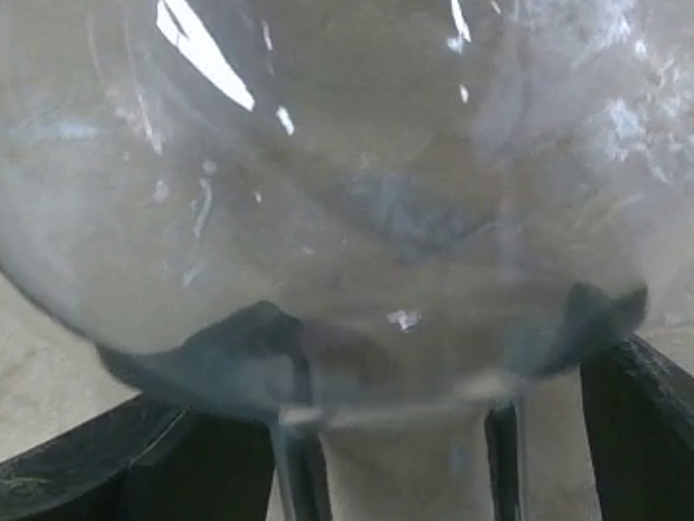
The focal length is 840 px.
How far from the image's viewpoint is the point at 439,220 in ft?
0.414

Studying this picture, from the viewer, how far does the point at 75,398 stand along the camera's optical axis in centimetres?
16.3

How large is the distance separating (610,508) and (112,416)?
0.074 m

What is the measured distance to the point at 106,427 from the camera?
0.322ft

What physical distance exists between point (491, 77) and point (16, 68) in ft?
0.242

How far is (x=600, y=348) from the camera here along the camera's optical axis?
13.4 cm

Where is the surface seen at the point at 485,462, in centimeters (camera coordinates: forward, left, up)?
(15.4, -2.6, -3.7)

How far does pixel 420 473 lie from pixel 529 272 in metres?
0.051

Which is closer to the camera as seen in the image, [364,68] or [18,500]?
[18,500]

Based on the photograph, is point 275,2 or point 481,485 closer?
point 275,2

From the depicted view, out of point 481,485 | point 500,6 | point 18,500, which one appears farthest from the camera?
point 481,485

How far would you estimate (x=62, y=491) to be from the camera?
0.077 metres

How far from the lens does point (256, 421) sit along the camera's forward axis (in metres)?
0.127

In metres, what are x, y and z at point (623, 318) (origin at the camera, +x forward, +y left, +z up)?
(0.140, -0.048, -0.010)

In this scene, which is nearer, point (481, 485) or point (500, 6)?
point (500, 6)

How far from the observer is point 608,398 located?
12.6cm

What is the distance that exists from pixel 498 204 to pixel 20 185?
2.98 inches

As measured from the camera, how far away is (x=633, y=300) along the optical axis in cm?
14.1

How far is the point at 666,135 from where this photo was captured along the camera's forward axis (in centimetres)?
13.1

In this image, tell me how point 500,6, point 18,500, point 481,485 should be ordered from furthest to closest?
point 481,485 > point 500,6 > point 18,500

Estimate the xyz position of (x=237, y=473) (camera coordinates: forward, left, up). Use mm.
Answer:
(114, 14, -28)

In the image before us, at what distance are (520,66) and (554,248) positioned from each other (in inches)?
1.16
